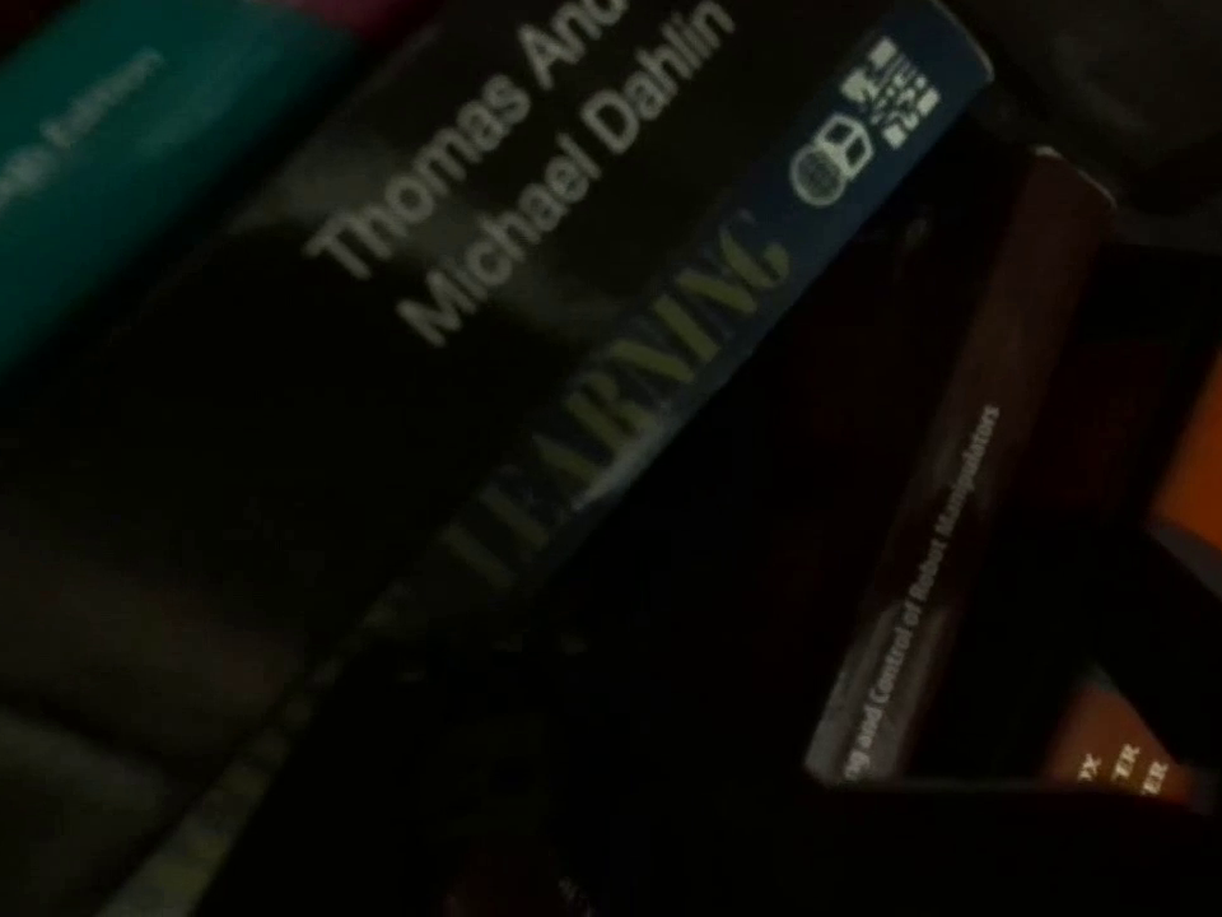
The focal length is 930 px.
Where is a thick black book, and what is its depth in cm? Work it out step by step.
Location: (382, 399)
Edges: (213, 241), (537, 582)
Apparent size = √((537 − 213)² + (582 − 241)²) = 470 px
Actual size ≈ 5.2 cm
Distance from the camera = focal length × actual size ÷ apparent size = 930 × 5.2 ÷ 470 = 10.3 cm
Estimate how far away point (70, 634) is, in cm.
8.6
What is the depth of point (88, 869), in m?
0.088
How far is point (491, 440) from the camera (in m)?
0.098
